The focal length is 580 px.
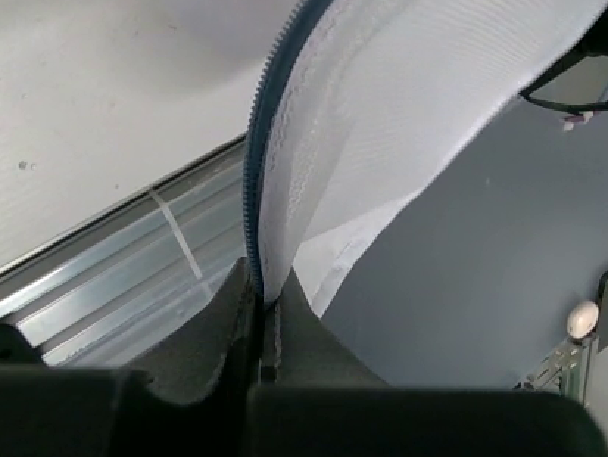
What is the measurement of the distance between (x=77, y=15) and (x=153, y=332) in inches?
7.94

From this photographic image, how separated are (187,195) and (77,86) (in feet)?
0.304

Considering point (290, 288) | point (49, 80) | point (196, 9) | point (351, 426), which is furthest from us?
point (196, 9)

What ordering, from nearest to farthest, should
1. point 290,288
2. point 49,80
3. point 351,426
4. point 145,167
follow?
point 351,426
point 290,288
point 49,80
point 145,167

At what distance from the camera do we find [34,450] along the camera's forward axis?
31mm

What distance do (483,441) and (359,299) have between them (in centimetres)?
46.1

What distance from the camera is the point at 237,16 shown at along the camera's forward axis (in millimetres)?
299

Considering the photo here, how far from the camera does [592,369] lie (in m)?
0.848

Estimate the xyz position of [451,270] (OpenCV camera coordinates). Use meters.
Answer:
(0.139, 0.039, 0.551)

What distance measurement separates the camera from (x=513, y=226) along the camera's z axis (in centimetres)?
57.9

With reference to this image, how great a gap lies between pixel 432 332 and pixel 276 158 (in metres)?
0.504

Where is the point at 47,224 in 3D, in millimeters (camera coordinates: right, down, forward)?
(-138, -2, 306)

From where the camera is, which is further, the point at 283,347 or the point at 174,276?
the point at 174,276

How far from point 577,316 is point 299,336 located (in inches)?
29.72

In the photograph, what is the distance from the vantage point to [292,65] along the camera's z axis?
0.331ft

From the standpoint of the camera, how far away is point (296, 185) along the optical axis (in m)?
0.120

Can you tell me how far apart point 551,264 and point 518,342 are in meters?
0.109

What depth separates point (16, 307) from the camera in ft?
1.036

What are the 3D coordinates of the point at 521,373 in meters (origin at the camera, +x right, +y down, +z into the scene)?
(0.282, 0.187, 0.757)

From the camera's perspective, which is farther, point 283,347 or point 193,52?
point 193,52

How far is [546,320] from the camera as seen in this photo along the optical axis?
728mm

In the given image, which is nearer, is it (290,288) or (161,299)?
(290,288)

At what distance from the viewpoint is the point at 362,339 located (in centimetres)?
51.9
